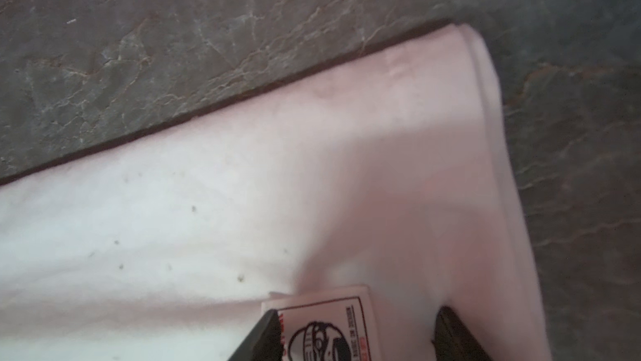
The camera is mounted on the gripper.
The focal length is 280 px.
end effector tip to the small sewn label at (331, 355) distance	1.5cm
